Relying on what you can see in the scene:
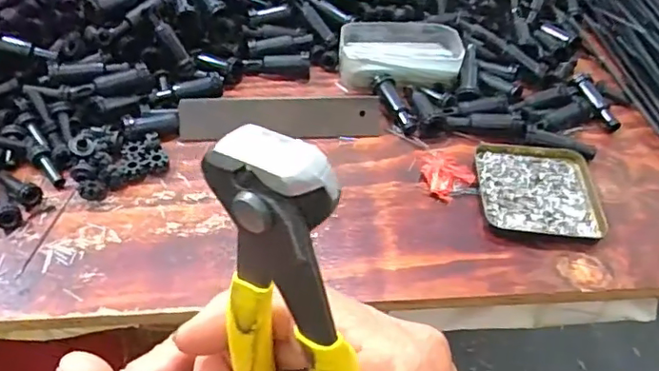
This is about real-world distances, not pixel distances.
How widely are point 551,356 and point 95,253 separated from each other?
3.137ft

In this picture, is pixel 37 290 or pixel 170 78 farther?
pixel 170 78

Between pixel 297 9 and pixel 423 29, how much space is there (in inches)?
5.13

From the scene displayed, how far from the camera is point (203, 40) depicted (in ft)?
1.801

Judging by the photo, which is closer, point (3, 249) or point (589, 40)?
point (3, 249)

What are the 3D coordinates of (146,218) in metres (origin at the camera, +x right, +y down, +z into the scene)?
(-0.141, 0.025, 0.434)

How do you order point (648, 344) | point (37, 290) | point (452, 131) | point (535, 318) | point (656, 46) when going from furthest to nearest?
point (648, 344), point (656, 46), point (452, 131), point (535, 318), point (37, 290)

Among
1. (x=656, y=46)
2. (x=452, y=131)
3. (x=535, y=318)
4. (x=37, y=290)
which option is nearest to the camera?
(x=37, y=290)

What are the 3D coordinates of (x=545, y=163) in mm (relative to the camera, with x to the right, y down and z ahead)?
(189, -20, 493)

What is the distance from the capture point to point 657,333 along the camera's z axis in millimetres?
1167

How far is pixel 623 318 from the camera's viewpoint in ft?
1.464

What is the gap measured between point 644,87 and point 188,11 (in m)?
0.453

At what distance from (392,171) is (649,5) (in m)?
0.357

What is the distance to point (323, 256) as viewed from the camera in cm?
41.4

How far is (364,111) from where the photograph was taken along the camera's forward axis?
50.6 centimetres

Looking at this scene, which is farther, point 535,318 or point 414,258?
point 535,318

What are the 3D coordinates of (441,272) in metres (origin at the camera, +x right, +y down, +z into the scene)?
(0.083, 0.064, 0.417)

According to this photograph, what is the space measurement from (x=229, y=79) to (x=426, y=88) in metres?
0.191

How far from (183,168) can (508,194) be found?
0.270 metres

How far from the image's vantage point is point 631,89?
22.18 inches

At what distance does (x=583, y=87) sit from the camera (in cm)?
54.7

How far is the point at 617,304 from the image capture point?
0.438m

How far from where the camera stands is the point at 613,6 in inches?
24.99
